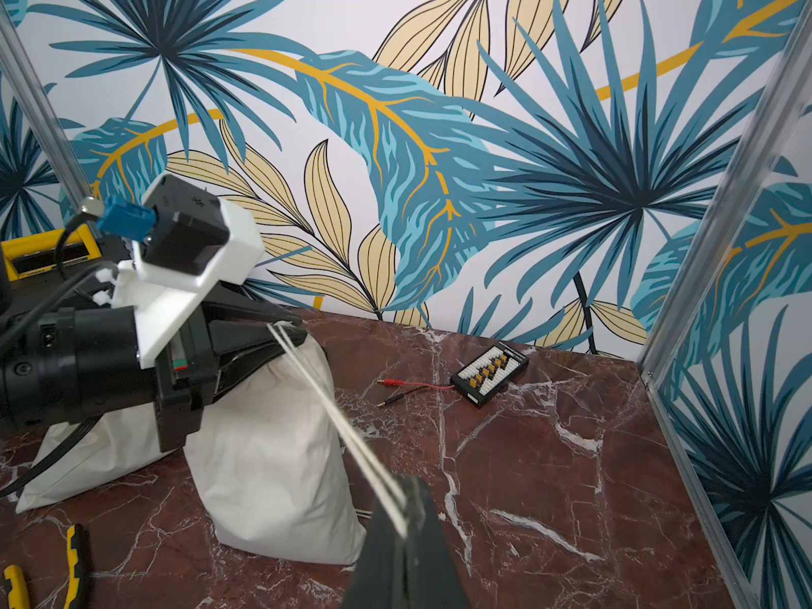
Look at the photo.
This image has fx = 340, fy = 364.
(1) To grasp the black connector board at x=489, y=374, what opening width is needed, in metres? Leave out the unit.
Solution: 0.068
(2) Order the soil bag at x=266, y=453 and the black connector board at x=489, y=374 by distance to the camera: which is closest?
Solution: soil bag
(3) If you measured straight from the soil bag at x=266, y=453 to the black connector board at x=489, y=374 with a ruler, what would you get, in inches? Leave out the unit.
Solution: 16.4
